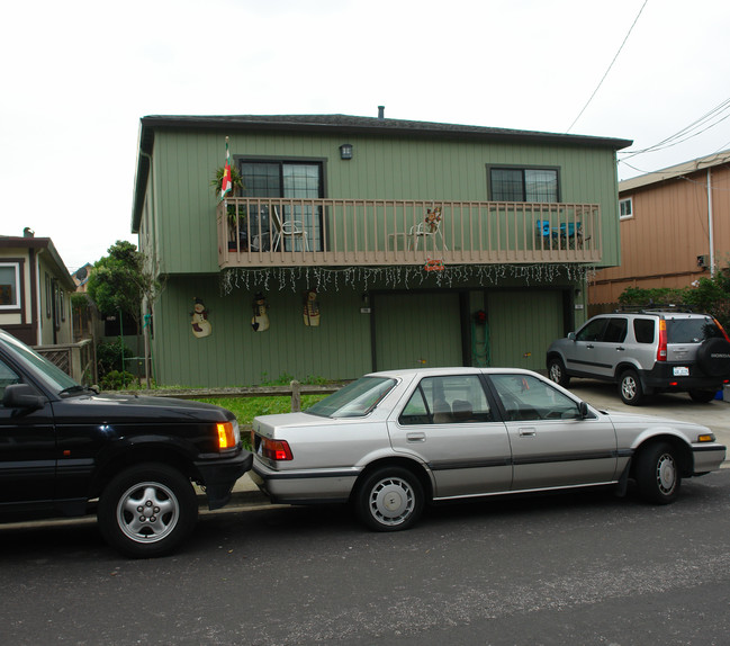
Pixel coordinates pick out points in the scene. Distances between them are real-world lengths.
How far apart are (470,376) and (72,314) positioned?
2392cm

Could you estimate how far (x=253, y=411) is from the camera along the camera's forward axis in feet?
32.2

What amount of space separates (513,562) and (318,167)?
11.4 m

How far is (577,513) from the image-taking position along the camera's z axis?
6.40 metres

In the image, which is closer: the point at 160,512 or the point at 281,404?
the point at 160,512

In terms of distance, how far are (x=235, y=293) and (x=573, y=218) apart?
7.72 meters

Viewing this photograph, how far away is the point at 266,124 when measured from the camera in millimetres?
14203

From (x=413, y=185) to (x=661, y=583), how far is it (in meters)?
12.0

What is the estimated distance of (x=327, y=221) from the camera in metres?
14.5

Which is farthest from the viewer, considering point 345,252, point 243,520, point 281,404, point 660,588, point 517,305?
point 517,305

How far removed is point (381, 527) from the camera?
582 centimetres

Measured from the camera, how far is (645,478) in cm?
651

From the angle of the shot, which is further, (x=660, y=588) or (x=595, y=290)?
(x=595, y=290)

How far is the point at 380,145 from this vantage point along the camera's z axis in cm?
1530

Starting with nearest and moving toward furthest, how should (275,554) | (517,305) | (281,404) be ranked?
(275,554), (281,404), (517,305)

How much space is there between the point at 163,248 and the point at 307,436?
9.18 metres

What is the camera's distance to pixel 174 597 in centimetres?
447

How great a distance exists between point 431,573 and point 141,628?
1.96 meters

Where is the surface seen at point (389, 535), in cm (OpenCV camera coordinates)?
(21, 178, 579)

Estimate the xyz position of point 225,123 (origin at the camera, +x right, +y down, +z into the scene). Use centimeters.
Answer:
(-282, -404, 1394)

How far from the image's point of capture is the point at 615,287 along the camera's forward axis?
2212cm

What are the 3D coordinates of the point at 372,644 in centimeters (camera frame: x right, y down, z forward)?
(4, 174, 374)

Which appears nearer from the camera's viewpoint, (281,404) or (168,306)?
(281,404)
